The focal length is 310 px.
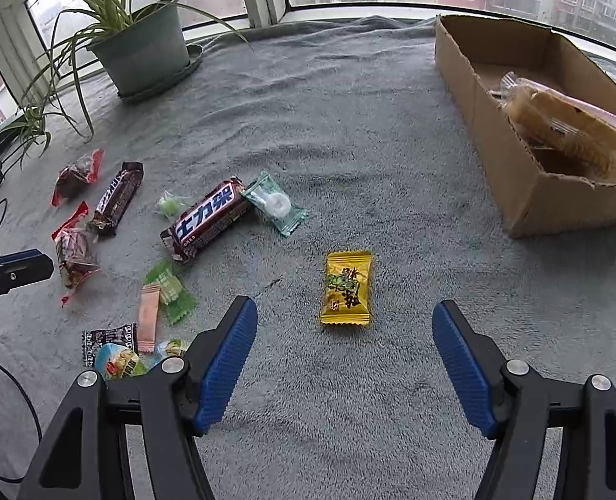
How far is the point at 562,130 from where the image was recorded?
126mm

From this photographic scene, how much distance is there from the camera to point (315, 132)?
0.850ft

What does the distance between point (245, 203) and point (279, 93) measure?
15.8cm

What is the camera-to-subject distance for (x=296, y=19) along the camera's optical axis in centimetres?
39.7

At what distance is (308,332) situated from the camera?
0.175 m

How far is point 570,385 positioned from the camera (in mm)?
59

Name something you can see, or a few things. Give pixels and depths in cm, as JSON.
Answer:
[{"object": "grey blanket", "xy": [366, 119], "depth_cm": 25.8}, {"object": "potted spider plant", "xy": [141, 48], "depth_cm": 30.2}]

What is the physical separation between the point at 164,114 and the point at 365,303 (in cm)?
32.7

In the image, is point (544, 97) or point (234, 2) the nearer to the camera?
point (544, 97)

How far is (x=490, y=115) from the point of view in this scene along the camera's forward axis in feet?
0.559

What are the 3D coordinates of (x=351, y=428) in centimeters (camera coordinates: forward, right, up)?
(14.4, 2.0, -9.3)

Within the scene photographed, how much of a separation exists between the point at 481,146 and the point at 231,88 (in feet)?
0.917

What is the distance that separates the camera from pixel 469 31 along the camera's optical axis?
0.254 metres

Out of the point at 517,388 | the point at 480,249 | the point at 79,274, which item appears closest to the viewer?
the point at 517,388

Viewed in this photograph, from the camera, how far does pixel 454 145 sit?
225 millimetres

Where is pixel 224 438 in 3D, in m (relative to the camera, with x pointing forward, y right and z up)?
(0.151, -0.049, -0.106)

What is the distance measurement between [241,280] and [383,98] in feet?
0.693

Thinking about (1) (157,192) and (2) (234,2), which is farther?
(2) (234,2)
